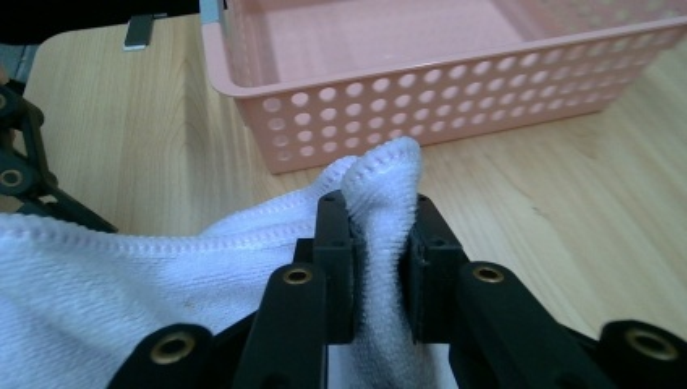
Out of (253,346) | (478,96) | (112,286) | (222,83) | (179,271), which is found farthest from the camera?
(478,96)

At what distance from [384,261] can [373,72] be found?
12.7 cm

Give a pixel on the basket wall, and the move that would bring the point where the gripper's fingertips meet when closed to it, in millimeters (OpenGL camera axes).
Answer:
[454, 114], offset (64, 59, -119)

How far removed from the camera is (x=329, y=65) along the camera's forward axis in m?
0.304

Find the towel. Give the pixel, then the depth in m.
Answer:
(381, 174), 0.086 m

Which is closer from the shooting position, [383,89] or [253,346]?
[253,346]

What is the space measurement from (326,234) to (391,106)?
14.8cm

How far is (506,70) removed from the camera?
0.204 metres

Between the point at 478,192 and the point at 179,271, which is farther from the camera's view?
the point at 478,192

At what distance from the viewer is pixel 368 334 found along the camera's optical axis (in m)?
0.081

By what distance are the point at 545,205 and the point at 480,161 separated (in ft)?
0.167

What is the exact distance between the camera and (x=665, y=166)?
0.815 ft

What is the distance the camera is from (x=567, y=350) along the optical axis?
0.049m

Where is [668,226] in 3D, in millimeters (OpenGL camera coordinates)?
(209, -21, -225)

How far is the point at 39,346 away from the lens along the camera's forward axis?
0.088m

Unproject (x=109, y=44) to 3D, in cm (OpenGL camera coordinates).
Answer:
(-21.4, 13.7, -32.1)

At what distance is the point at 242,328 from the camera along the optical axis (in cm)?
6.3

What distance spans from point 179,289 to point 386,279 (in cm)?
7.9

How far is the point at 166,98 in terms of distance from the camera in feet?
0.937
